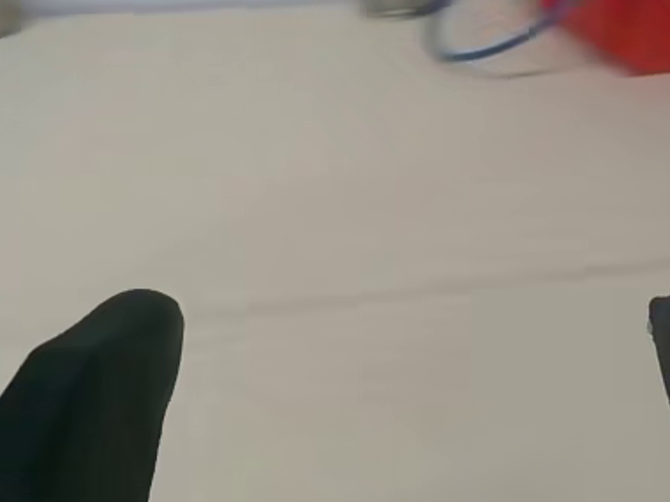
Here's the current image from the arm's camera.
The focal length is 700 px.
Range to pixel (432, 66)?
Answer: 463 millimeters
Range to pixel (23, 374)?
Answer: 72 millimeters
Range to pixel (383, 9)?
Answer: 559 millimeters
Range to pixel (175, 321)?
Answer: 99 millimeters
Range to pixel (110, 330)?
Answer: 82 millimeters
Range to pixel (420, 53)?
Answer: 481 millimeters
